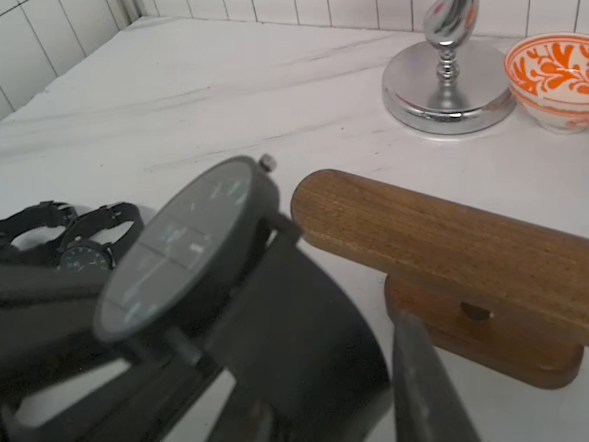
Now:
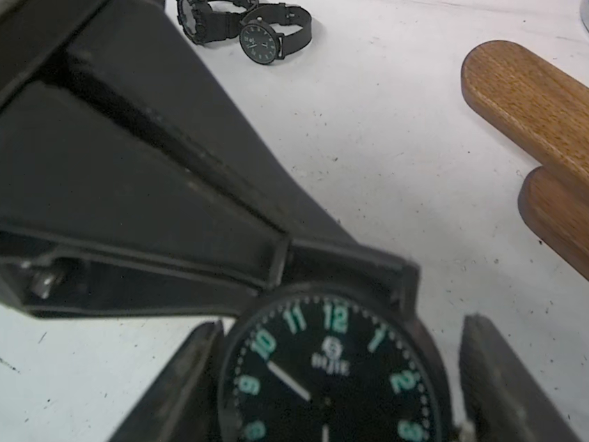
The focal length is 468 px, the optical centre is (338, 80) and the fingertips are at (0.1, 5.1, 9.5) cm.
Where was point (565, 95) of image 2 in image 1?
[382, 202]
